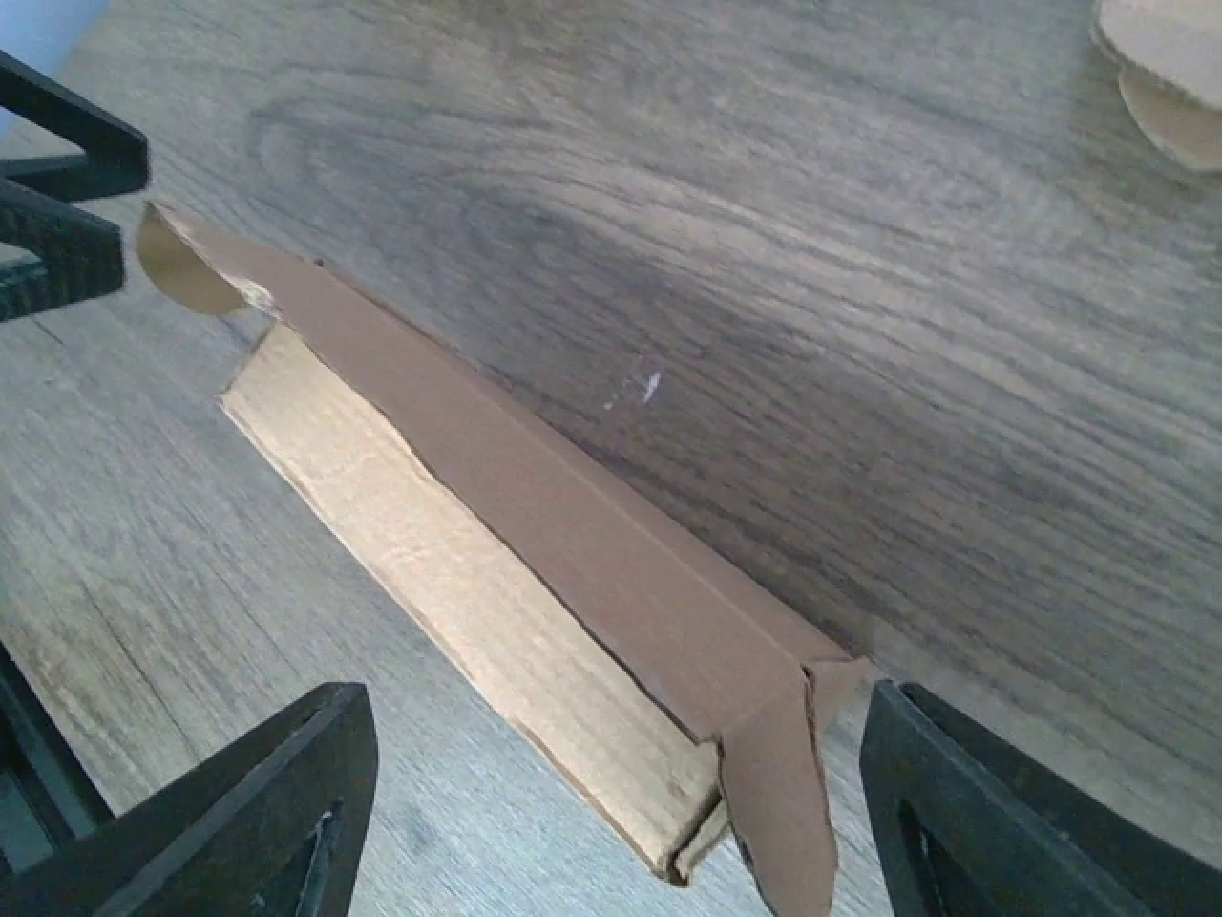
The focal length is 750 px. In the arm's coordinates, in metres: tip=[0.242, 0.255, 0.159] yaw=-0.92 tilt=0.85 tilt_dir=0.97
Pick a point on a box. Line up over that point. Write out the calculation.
Box: pixel (673, 688)
Spot straight below the gripper: (631, 728)
Error right in the picture ~ 0.004 m
Error up in the picture ~ 0.006 m
Picture right, in the arm's axes = (cos(yaw), sin(yaw)) = (cos(-0.92), sin(-0.92)) = (0.606, -0.796)
Picture up, in the arm's axes = (-sin(yaw), cos(yaw)) = (0.796, 0.606)
Move = error right * picture right + error up * picture up = 0.004 * (0.606, -0.796) + 0.006 * (0.796, 0.606) = (0.007, 0.000) m
Target = tip + move = (0.242, 0.255) + (0.007, 0.000) = (0.249, 0.255) m
Length of the move = sqrt(0.007**2 + 0.000**2) = 0.007 m
Already lined up (within 0.02 m)? 0.007 < 0.02, so yes
